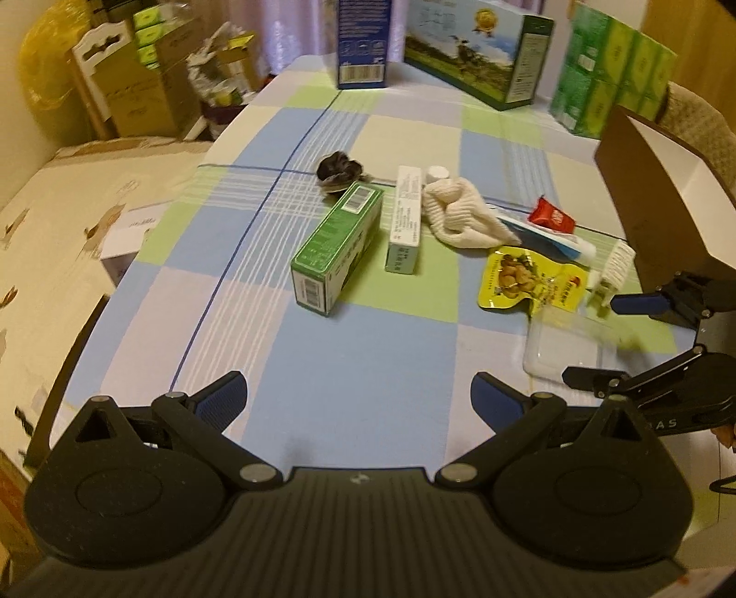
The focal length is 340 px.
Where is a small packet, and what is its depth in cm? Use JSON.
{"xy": [517, 275], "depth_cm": 30.7}
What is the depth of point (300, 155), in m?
0.43
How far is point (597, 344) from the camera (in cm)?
28.1
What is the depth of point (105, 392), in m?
0.24
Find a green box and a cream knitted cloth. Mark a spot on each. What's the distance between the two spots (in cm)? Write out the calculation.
Green box: pixel (333, 250), depth ~ 26.3 cm
Cream knitted cloth: pixel (453, 206), depth ~ 31.8 cm
Gap in the image plane ~ 12.2 cm
Depth gap = 31.8 - 26.3 = 5.5 cm
Distance = sqrt(gap in the image plane**2 + depth gap**2) = sqrt(12.2**2 + 5.5**2) = 13.4 cm
